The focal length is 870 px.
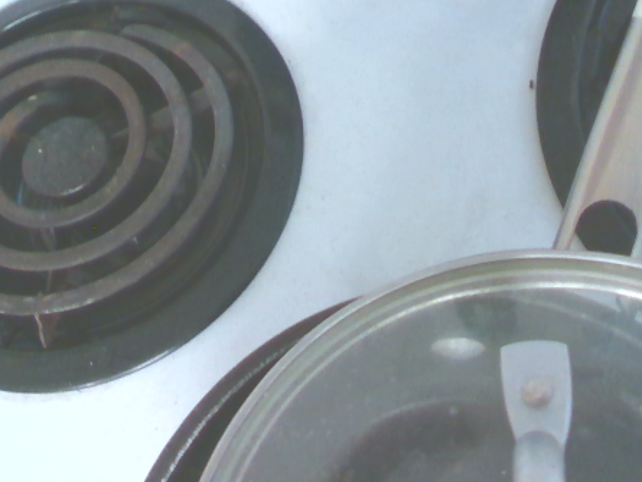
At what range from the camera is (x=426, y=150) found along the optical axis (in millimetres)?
335

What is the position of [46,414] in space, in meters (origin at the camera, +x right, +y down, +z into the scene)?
(-0.099, 0.063, 0.323)

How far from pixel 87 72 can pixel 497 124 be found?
0.170 metres

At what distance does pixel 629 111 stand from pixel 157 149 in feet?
0.628

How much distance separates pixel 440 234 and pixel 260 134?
83 mm

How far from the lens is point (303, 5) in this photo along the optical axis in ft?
1.210

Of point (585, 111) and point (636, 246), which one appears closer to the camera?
point (636, 246)

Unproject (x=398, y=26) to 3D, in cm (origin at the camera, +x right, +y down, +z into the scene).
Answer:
(3.2, -8.8, 35.7)

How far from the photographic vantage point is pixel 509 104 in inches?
13.21

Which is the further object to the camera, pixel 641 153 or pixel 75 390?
pixel 75 390

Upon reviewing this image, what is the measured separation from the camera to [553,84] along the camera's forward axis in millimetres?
325

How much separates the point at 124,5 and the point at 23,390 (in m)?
0.169

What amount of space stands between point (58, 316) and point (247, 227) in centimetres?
7.6

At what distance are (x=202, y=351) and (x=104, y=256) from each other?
0.171 ft

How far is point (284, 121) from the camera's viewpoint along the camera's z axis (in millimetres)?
347

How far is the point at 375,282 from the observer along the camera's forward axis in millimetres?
319

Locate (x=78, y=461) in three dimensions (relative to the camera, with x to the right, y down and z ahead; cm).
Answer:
(-8.5, 7.7, 31.4)

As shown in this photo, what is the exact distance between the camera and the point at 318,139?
1.131 ft

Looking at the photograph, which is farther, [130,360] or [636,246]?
[130,360]

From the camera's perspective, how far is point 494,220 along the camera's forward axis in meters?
0.320

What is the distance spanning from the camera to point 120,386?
32.2 centimetres
